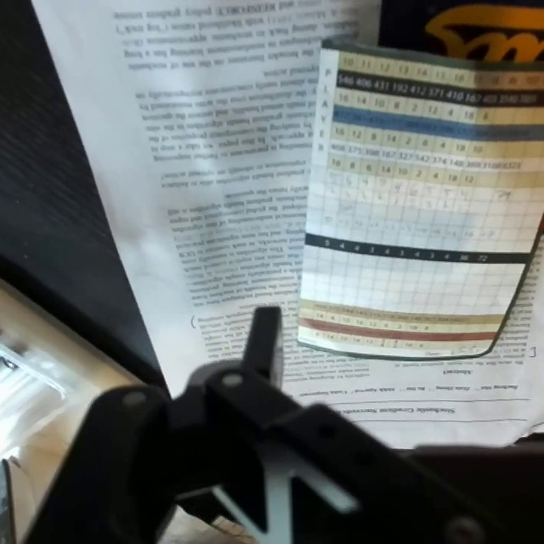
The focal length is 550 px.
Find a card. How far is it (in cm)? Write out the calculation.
Position in the image: (427, 218)
Edges: (308, 194), (542, 219)
Size in pixels = sqrt((542 - 308)^2 + (219 - 194)^2) = 235 px
Actual size ≈ 9.8 cm
Distance from the camera = focal length * actual size / size in pixels = 550 * 9.8 / 235 = 22.9 cm
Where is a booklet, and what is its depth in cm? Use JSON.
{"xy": [517, 30], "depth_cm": 19.3}
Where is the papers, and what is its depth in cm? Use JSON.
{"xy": [222, 227], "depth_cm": 24.1}
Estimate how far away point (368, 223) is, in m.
0.233
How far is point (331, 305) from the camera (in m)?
0.264
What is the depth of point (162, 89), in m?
0.204
